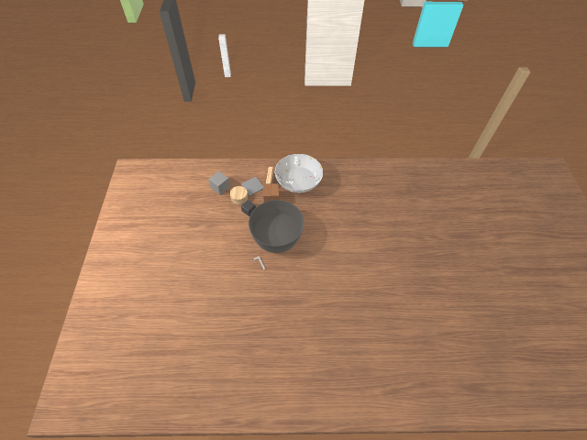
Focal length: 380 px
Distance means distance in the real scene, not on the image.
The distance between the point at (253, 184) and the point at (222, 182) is 9 centimeters.
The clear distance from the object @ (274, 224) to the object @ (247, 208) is 2 centimeters.
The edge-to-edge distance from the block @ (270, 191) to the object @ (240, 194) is 4 centimeters.
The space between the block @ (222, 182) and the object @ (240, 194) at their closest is 2 centimeters.
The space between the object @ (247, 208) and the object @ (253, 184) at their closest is 3 centimeters.
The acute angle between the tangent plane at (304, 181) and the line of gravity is 90 deg.
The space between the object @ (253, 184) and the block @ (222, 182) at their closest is 3 centimeters.
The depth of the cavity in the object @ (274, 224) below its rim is 5 centimeters.
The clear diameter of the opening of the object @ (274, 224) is 13 centimeters.
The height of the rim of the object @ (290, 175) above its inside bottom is 3 centimeters.
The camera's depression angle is 56 deg.
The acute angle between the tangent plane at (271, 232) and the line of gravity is 90 deg.
